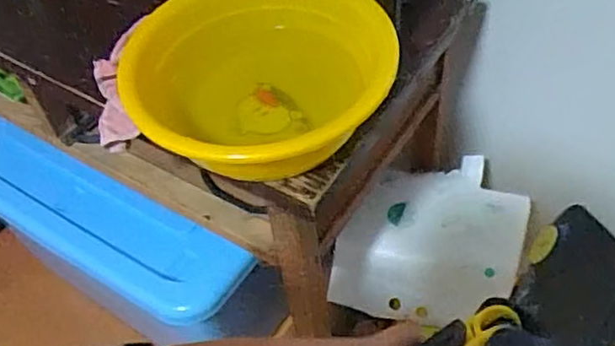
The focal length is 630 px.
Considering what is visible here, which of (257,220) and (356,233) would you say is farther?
(356,233)

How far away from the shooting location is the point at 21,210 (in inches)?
45.53

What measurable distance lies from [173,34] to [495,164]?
0.750 meters

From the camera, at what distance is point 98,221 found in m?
1.121

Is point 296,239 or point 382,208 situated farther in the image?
point 382,208

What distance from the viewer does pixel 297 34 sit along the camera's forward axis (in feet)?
2.507

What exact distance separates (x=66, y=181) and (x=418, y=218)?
64.1cm

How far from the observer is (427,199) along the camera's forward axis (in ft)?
3.542

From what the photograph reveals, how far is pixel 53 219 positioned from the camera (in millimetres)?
1139

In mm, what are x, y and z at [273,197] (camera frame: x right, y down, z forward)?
(-36, 26, 674)

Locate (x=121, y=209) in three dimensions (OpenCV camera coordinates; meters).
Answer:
(-0.328, 0.064, 1.118)

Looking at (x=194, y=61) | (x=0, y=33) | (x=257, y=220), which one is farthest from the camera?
(x=0, y=33)

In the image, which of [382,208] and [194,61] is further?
[382,208]

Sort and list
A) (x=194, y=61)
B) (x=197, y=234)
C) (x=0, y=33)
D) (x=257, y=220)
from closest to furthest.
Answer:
1. (x=194, y=61)
2. (x=257, y=220)
3. (x=197, y=234)
4. (x=0, y=33)

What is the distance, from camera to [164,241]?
106.7 cm

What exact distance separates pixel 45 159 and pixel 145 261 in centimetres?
30.7

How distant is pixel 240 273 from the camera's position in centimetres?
101.8

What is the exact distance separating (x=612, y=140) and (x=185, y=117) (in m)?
0.838

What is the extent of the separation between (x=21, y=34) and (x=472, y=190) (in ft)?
2.836

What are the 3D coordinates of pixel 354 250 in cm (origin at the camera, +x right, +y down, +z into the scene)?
(8.0, 13.2, 109.4)

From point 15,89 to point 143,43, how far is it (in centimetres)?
38.3

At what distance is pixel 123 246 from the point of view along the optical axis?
3.566 feet

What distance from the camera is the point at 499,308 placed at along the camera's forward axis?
40.9 centimetres
